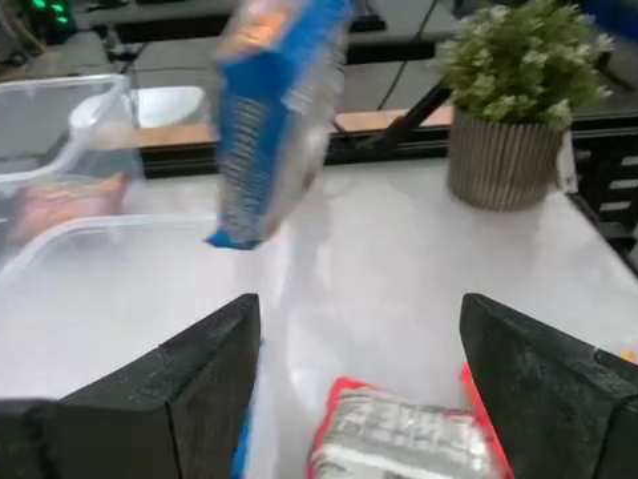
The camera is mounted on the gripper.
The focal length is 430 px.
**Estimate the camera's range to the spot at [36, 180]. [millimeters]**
380

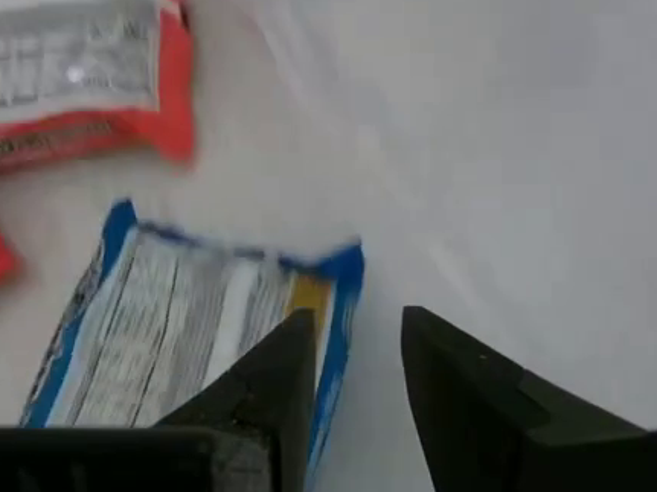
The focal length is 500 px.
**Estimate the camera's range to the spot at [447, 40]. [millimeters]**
212

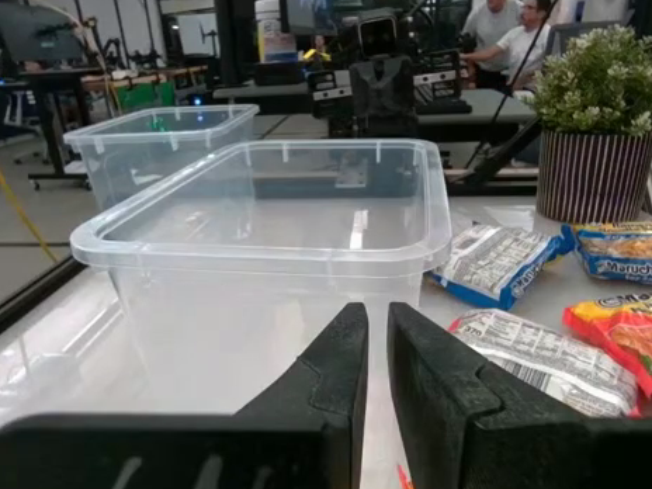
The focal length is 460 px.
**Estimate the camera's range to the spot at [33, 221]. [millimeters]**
3367

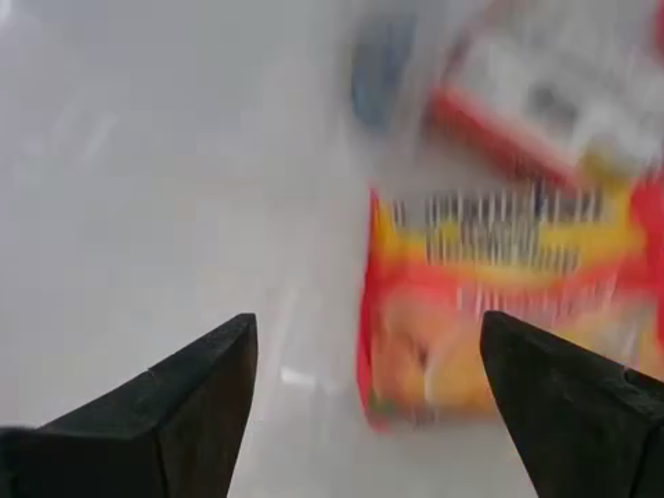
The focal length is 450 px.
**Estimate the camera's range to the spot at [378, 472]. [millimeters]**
202

